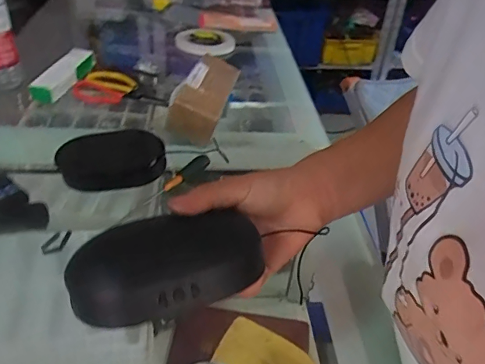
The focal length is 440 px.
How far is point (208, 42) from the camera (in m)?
0.892
